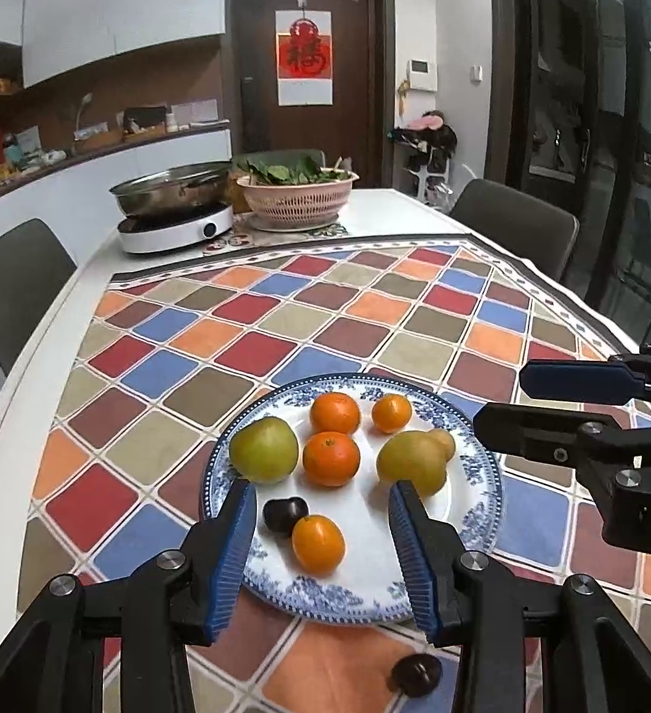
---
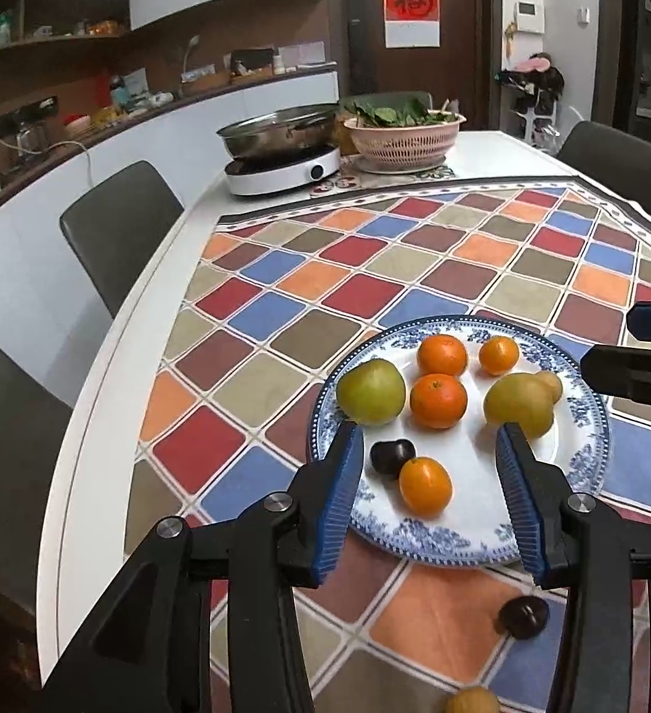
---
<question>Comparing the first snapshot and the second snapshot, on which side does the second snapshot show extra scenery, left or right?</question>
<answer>Left</answer>
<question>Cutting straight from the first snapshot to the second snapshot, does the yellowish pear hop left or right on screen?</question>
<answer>Right</answer>
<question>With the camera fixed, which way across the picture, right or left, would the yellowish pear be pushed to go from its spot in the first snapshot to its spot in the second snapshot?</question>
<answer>Right</answer>
